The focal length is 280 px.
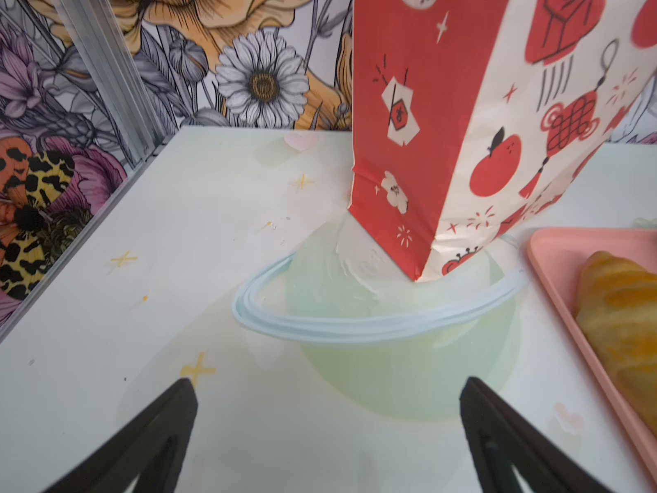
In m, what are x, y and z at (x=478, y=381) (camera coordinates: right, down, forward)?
(0.048, 0.040, 0.090)

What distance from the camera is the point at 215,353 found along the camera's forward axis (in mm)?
199

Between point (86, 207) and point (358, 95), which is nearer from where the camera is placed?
point (358, 95)

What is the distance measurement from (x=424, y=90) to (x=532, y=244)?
189mm

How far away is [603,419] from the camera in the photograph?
17.2 centimetres

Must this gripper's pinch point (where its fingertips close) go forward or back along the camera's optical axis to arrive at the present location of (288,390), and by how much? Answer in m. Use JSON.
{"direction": "forward", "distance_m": 0.087}

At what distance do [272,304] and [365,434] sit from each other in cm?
10.7

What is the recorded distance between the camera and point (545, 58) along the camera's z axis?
12.8 cm

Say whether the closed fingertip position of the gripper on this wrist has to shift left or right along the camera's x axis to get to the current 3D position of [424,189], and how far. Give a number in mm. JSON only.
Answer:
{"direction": "right", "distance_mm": 64}

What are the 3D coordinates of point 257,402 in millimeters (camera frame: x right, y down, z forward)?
(-45, 93, 179)

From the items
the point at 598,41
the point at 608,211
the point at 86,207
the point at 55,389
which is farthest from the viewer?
the point at 86,207

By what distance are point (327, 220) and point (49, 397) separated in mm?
236

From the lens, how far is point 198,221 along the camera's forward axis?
11.15 inches

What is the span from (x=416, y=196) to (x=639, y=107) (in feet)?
1.408

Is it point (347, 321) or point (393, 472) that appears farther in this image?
point (347, 321)

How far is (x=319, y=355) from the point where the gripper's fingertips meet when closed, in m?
0.105

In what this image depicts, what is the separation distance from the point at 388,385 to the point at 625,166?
42.9 cm

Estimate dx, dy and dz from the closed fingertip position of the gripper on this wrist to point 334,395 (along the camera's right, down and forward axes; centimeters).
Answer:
(0.3, 4.2, 8.6)

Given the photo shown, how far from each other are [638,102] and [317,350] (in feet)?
1.723

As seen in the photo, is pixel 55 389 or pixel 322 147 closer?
pixel 55 389

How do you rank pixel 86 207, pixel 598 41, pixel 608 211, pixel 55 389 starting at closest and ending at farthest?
1. pixel 598 41
2. pixel 55 389
3. pixel 608 211
4. pixel 86 207

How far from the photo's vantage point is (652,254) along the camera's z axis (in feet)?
0.830

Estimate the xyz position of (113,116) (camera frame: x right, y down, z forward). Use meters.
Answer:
(-0.289, -0.165, 0.370)

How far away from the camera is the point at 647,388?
0.541ft

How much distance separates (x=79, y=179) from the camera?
0.336m

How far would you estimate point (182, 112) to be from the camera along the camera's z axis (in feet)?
1.344

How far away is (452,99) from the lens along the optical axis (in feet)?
0.457
